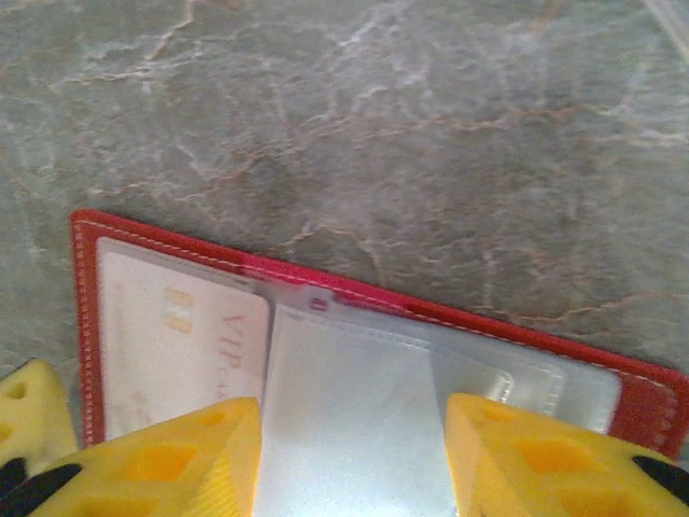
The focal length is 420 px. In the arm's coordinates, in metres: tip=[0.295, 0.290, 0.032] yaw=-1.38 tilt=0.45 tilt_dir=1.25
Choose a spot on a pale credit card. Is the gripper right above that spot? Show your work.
Pale credit card: at (185, 323)
Spot straight below the gripper: (365, 390)
Error right in the image ≈ -0.055 m
Error up in the image ≈ 0.009 m
Image right, in the arm's axes = (cos(yaw), sin(yaw)) = (cos(-1.38), sin(-1.38)) = (0.190, -0.982)
Image up, in the arm's axes = (-sin(yaw), cos(yaw)) = (0.982, 0.190)
Move = error right × image right + error up × image up = -0.055 × (0.190, -0.982) + 0.009 × (0.982, 0.190) = (-0.002, 0.056) m
Target = tip + move = (0.295, 0.290) + (-0.002, 0.056) = (0.293, 0.346) m
Length of the move = √((-0.002)² + 0.056²) = 0.056 m
Lined up (within 0.02 m)? 0.056 ≥ 0.02, so no
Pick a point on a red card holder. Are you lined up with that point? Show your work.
Red card holder: at (651, 414)
Spot straight below the gripper: (365, 390)
Error right in the image ≈ 0.059 m
Error up in the image ≈ 0.006 m (measured parallel to the ground, though from here the point appears below the landing spot)
Image right, in the arm's axes = (cos(yaw), sin(yaw)) = (cos(-1.38), sin(-1.38)) = (0.190, -0.982)
Image up, in the arm's axes = (-sin(yaw), cos(yaw)) = (0.982, 0.190)
Move = error right × image right + error up × image up = 0.059 × (0.190, -0.982) + 0.006 × (0.982, 0.190) = (0.017, -0.057) m
Target = tip + move = (0.295, 0.290) + (0.017, -0.057) = (0.312, 0.233) m
Length of the move = √(0.017² + (-0.057)²) = 0.059 m
Lined up (within 0.02 m)? 0.059 ≥ 0.02, so no
